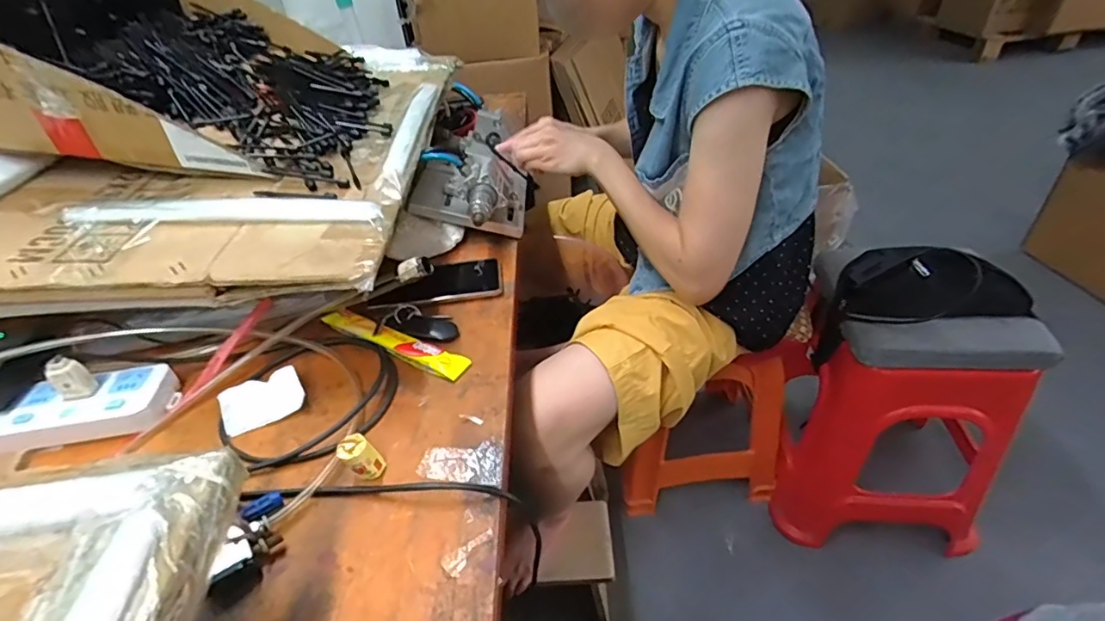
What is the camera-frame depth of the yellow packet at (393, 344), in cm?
59.7
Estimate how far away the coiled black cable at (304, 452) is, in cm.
54.0
